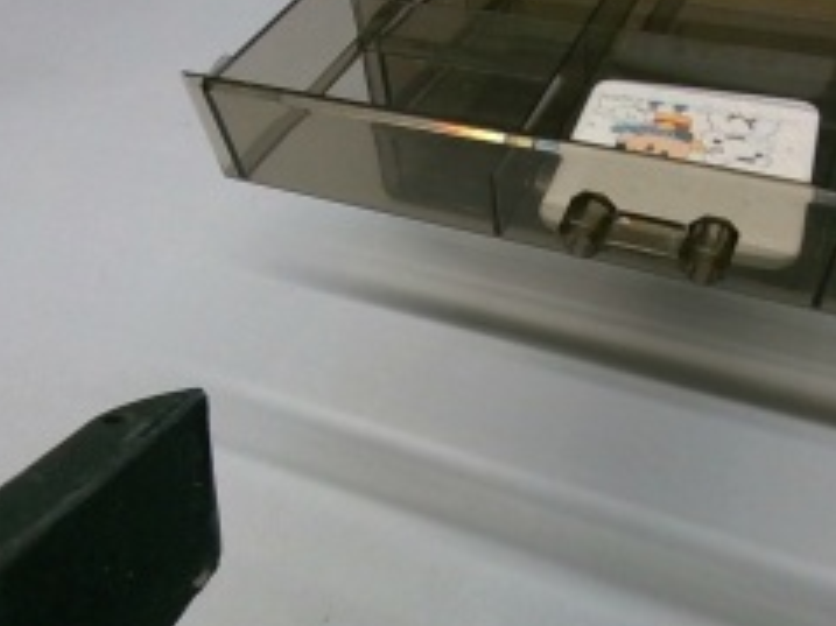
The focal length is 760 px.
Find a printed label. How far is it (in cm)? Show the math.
Pixel: (701, 124)
Edges: (584, 102), (815, 144)
Apparent span = sqrt((815 - 584)^2 + (144 - 102)^2) = 235 px
True span: about 5.8 cm
Distance = focal length * true span / apparent span = 760 * 5.8 / 235 = 18.8 cm
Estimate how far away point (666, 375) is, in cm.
23.4
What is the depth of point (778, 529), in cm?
19.7
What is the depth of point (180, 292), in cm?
27.0
